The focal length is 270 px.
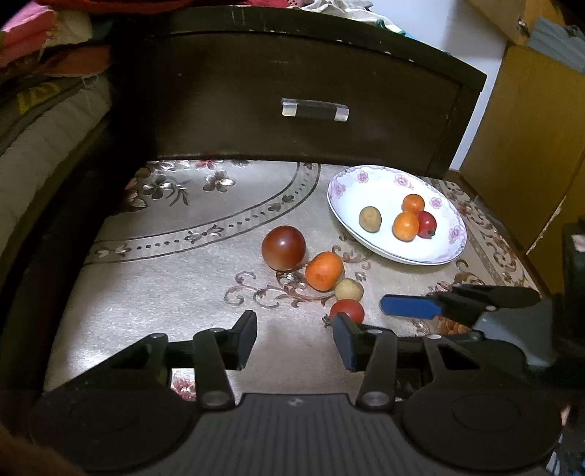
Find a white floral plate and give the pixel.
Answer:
(439,256)

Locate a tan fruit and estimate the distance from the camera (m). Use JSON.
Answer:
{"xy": [349, 290], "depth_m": 0.229}

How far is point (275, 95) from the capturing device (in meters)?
0.310

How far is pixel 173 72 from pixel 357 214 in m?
0.298

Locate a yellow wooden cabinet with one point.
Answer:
[530, 147]

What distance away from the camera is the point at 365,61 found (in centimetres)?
28.1

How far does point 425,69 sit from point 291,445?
0.429 meters

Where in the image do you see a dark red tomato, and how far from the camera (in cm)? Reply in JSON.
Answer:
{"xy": [283, 248], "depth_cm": 23.7}

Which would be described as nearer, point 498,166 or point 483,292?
point 483,292

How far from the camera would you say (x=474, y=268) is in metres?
0.293

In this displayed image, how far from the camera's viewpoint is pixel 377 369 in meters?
0.073

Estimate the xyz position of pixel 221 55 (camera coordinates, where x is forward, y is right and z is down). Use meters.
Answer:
(0.257, -0.089, -0.242)

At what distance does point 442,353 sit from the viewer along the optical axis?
0.080 metres

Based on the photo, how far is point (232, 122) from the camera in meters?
0.331

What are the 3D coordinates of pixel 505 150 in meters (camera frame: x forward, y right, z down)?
(0.645, 0.699, -0.342)

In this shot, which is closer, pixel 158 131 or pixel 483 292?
pixel 483 292

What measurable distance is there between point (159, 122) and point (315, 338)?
33.6 cm

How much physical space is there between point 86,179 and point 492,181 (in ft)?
3.467

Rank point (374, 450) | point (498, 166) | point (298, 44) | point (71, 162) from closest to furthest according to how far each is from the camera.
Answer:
point (374, 450), point (71, 162), point (298, 44), point (498, 166)

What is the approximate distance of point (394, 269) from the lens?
279 mm

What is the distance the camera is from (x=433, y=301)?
0.184 m
